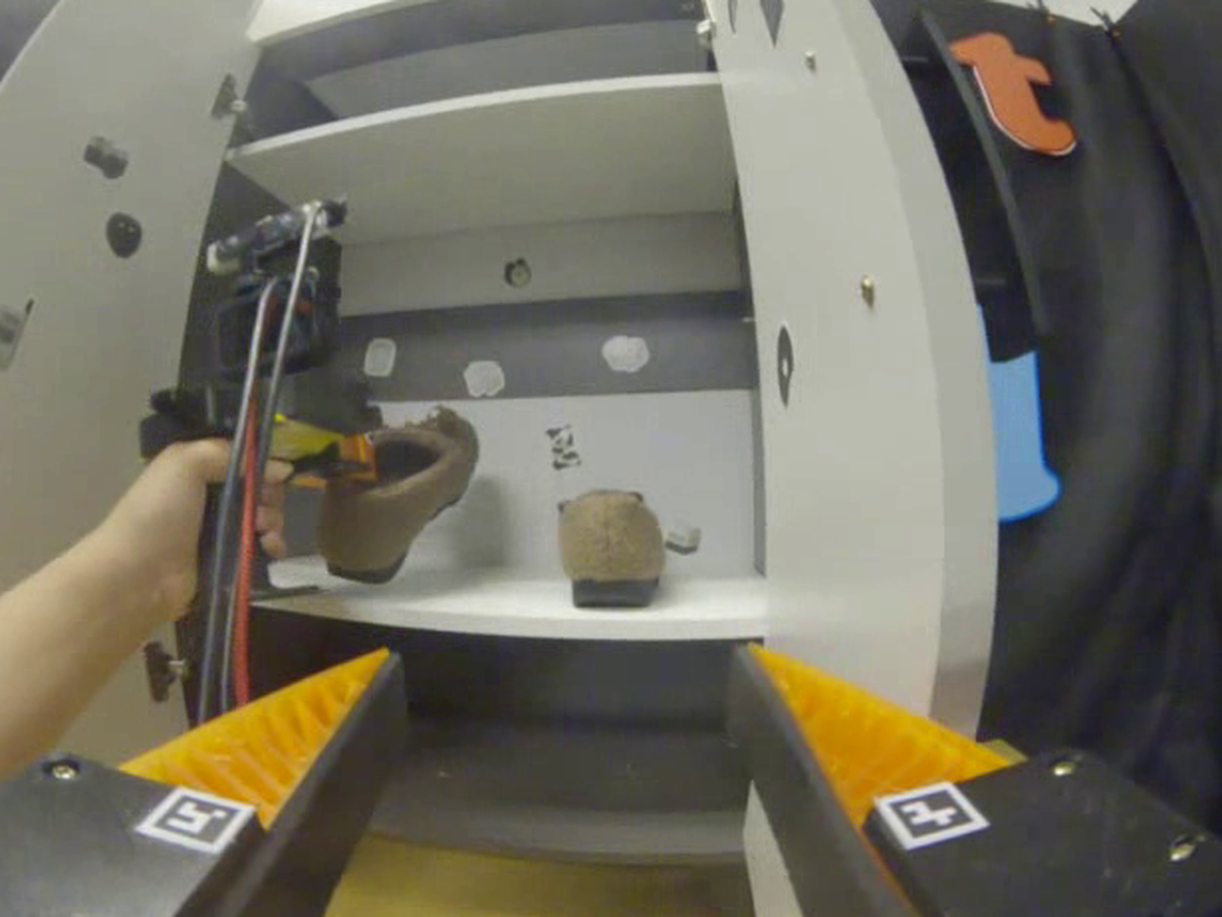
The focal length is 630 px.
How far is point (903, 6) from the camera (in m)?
0.750
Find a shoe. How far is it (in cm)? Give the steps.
Pixel: (611, 528)
Opposite edges: (560, 548), (663, 548)
Size in the image = 663 - 560 = 103 px
True size ~ 6.9 cm
Depth = focal length * true size / size in the image = 630 * 6.9 / 103 = 42.2 cm
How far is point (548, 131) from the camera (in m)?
0.532
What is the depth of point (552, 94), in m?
0.476
